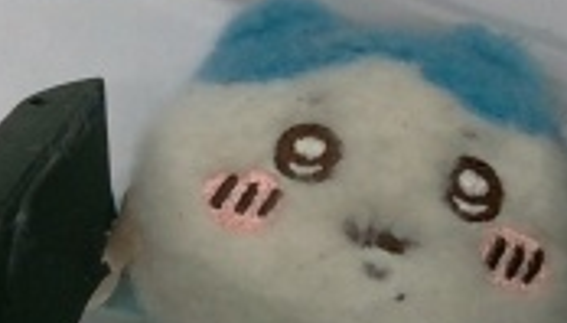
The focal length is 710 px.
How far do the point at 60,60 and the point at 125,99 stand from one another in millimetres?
14

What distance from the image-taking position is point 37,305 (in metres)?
0.071

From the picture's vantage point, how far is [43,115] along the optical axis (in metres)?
0.082

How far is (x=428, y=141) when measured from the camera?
0.275ft

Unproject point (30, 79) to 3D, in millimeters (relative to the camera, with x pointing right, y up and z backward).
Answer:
(-45, 14, -124)

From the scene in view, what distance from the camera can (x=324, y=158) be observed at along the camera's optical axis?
83 mm

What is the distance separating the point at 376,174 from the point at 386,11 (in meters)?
0.055

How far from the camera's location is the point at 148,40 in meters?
0.126

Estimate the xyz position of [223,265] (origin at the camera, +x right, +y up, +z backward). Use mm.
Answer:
(-7, -11, -81)

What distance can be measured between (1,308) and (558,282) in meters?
0.060

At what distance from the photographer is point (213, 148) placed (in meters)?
0.084

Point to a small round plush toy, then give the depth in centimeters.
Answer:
(356,233), 8.1 centimeters

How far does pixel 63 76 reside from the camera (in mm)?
124

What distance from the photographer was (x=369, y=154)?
0.083 metres

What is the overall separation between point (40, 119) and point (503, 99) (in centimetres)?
5.7
